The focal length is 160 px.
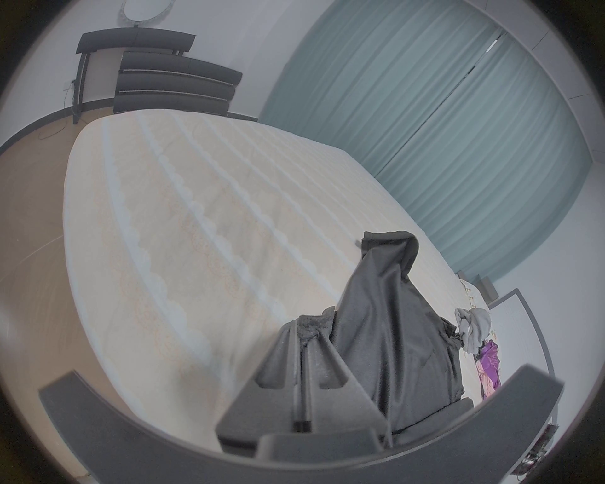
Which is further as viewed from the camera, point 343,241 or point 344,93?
point 344,93

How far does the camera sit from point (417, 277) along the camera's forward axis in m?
0.41

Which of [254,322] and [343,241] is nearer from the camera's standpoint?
[254,322]

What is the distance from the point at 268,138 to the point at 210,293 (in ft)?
1.52

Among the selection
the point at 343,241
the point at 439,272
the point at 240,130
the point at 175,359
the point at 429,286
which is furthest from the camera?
the point at 439,272

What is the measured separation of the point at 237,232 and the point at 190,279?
7.8cm

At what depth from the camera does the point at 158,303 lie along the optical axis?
10.0 centimetres

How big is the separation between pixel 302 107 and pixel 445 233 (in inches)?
77.39

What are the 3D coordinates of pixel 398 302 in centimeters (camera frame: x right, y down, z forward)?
(16.5, 10.4, 24.6)

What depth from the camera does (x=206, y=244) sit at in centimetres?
15.4

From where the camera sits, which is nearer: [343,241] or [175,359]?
[175,359]

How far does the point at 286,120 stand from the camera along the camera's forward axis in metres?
1.65

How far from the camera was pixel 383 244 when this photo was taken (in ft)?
0.96

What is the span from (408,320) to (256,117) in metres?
2.58

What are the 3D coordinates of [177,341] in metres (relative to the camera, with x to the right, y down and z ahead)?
(-0.095, 0.077, 0.094)

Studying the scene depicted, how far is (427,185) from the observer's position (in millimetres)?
1184

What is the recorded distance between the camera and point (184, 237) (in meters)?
0.14

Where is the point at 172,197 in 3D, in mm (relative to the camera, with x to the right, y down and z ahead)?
(-153, -53, 158)

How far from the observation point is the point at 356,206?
45.6 centimetres

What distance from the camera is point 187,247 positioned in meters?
0.14

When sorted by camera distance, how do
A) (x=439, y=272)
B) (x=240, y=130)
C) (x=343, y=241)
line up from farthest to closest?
(x=439, y=272), (x=240, y=130), (x=343, y=241)

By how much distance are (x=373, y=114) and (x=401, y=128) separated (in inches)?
11.32

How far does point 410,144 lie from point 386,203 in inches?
35.31
